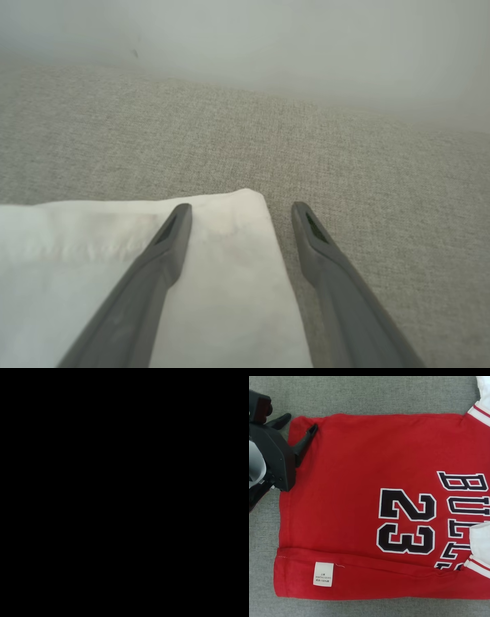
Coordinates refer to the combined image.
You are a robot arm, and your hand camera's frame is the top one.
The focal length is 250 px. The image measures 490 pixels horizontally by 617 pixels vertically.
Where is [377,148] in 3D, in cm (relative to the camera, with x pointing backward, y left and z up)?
(-16.9, -9.0, 2.4)

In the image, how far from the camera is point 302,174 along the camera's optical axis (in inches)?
5.74

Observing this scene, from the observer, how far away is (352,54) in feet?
0.94

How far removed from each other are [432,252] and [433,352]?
0.159 ft

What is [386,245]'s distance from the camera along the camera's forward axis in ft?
0.42

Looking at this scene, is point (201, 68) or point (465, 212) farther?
point (201, 68)

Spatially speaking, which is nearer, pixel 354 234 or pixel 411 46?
pixel 354 234

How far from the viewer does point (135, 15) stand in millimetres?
283

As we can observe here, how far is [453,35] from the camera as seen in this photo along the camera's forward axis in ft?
0.82

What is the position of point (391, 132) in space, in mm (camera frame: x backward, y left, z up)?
(-183, -108, 38)

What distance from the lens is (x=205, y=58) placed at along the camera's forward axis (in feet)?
1.04

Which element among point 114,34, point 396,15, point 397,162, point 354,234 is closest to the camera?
point 354,234

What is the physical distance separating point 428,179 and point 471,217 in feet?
0.10

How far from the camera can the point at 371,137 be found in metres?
0.17

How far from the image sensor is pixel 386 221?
13.6 cm

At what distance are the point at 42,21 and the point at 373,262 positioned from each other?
0.44 meters

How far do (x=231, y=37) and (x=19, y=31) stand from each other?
0.935ft
